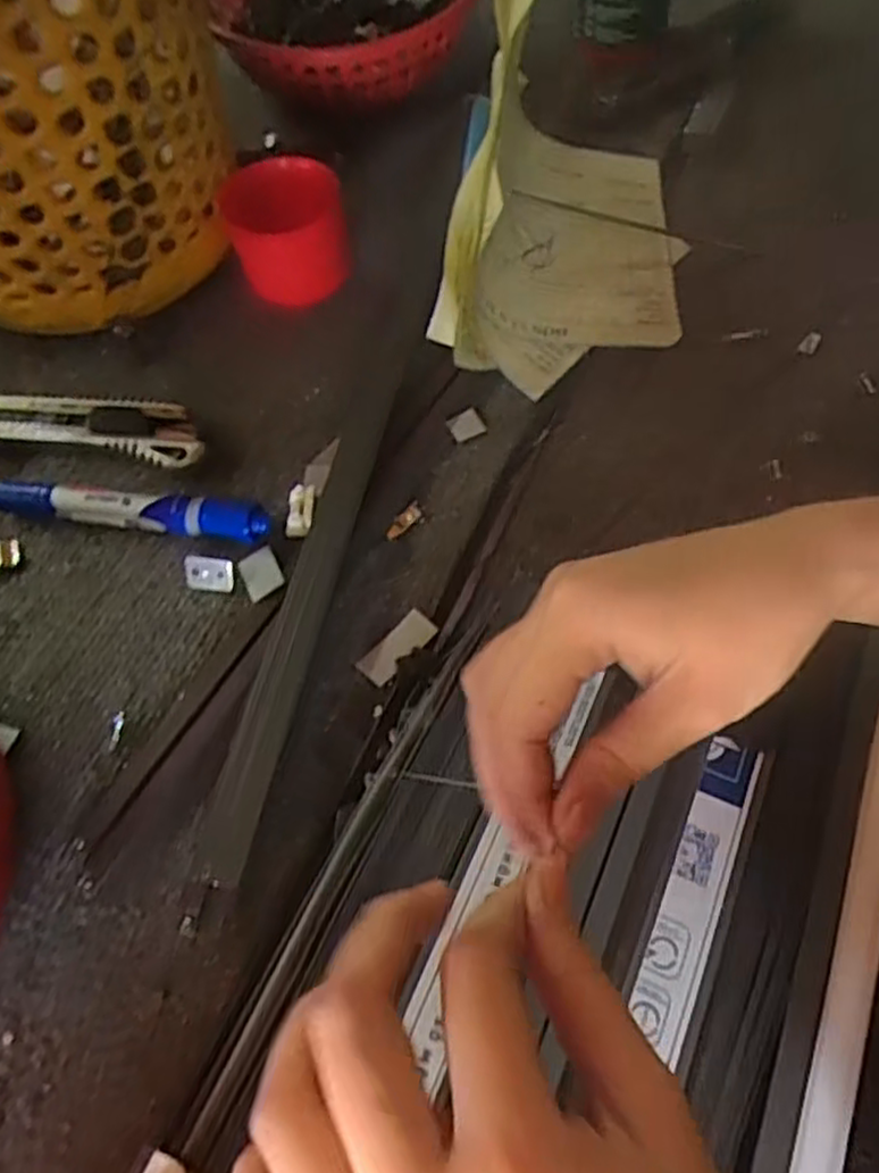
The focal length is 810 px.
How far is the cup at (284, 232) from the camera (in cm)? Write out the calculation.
Edges: (283, 155), (284, 309)
Real span ≈ 8.5 cm
Span in pixels = √((284 − 283)² + (309 − 155)²) = 154 px
Depth = focal length × real span / span in pixels = 810 × 8.5 / 154 = 44.7 cm
